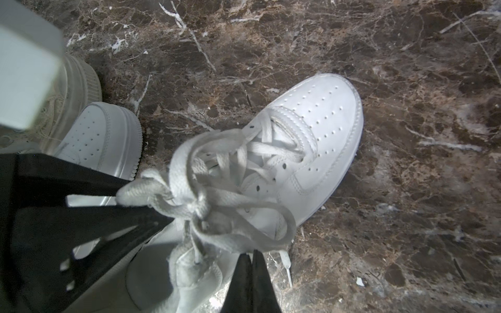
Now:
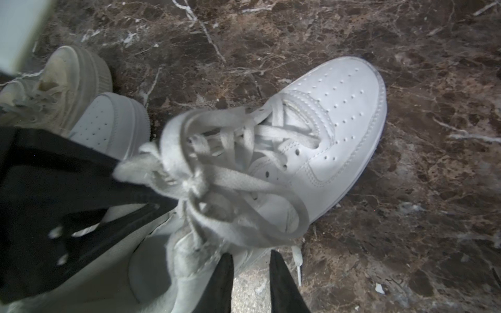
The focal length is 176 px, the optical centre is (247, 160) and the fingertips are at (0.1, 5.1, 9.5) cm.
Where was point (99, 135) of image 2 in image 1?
[91, 146]
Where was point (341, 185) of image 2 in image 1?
[323, 192]
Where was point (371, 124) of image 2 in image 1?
[350, 137]
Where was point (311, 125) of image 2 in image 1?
[296, 141]
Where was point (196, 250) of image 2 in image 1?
[196, 263]
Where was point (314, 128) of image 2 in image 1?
[299, 144]
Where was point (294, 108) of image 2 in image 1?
[281, 125]
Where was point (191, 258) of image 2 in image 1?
[192, 270]
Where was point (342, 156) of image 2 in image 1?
[324, 167]
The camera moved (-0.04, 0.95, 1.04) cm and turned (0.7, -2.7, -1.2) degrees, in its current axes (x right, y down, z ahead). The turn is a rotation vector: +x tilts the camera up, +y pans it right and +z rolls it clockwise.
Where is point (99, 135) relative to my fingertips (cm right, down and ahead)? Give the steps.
In image 1: (91, 146)
Lens distortion: small, but non-square pixels can throw off triangulation
Depth by eye ≈ 18.9 cm
Right of the camera = (x − centre x) × depth / focal length = (99 − 247) × 18.9 / 176 = -15.9 cm
Down from the camera = (y − centre y) × depth / focal length = (135 − 160) × 18.9 / 176 = -2.7 cm
Offset = (right, down, depth) − fingertips = (-15.9, -2.7, 18.9) − (0.1, 5.1, 9.5) = (-16.0, -7.8, 9.4) cm
If I closed now, would that point be between the fingertips? no
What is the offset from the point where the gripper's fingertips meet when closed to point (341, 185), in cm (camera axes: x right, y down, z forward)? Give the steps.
In image 1: (323, 192)
Lens distortion: small, but non-square pixels can throw off triangulation
Depth by eye ≈ 14.4 cm
Right of the camera = (x − centre x) × depth / focal length = (341 − 247) × 14.4 / 176 = 7.7 cm
Down from the camera = (y − centre y) × depth / focal length = (185 − 160) × 14.4 / 176 = 2.0 cm
Offset = (right, down, depth) − fingertips = (7.7, 2.0, 14.4) − (0.1, 5.1, 9.5) = (7.6, -3.1, 4.9) cm
If I closed now, would that point be between the fingertips? no
